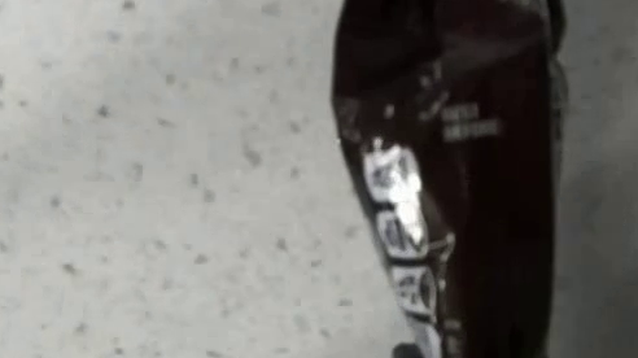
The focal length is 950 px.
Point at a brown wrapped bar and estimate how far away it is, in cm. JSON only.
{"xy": [479, 161], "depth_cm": 12.6}
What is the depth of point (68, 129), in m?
0.192
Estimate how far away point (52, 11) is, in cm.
18.2
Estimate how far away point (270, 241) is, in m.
0.200
